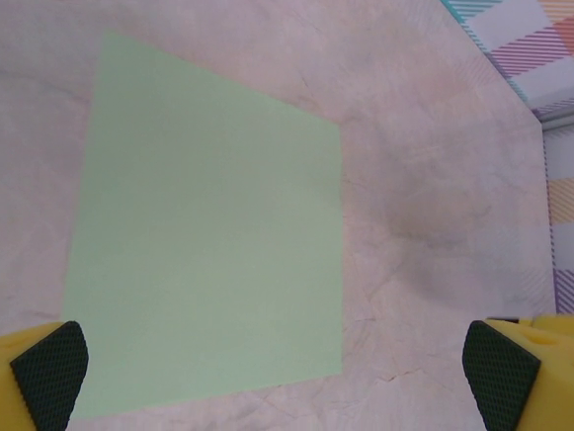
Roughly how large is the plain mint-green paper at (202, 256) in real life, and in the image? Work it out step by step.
Physical span ~ 19.7 cm
Edge pixels: (202, 69), (202, 397)
Apparent span = 397 - 69 = 328 px
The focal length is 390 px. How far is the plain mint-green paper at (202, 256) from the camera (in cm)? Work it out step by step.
Distance = focal length * physical span / apparent span = 390 * 19.7 / 328 = 23.4 cm
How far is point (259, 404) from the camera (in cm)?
23.7
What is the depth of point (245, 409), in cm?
23.0
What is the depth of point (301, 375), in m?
0.262
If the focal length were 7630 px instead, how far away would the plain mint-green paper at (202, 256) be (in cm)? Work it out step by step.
Distance = focal length * physical span / apparent span = 7630 * 19.7 / 328 = 458.3 cm
